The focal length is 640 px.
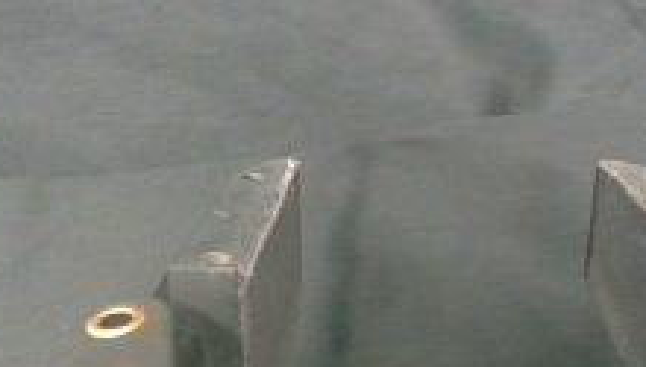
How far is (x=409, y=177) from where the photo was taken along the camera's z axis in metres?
0.141

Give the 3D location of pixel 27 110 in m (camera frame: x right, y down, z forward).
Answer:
(-0.068, -0.017, 0.155)

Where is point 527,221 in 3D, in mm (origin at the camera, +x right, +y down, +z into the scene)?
(44, 8, 135)

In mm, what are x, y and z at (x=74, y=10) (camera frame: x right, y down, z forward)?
(-62, -44, 167)

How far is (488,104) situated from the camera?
0.146 meters

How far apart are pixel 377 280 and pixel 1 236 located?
3.16 inches

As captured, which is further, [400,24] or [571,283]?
[400,24]

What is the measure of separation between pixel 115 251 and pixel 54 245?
1.3 centimetres

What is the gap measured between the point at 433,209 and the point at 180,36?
0.076 metres

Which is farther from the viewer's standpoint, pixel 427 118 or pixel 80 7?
pixel 80 7

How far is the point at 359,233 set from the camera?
5.37 inches

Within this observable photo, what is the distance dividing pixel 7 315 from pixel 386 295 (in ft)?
0.250

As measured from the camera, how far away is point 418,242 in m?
0.135

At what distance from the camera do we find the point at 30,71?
16.0 centimetres

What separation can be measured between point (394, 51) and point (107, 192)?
0.074 m

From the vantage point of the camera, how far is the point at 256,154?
14.6 cm

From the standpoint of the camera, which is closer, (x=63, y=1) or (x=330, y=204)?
(x=330, y=204)

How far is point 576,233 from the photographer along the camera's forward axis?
0.133m

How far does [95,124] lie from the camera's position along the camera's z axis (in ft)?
0.500

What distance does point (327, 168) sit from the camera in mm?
143

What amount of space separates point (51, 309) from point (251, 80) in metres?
0.065
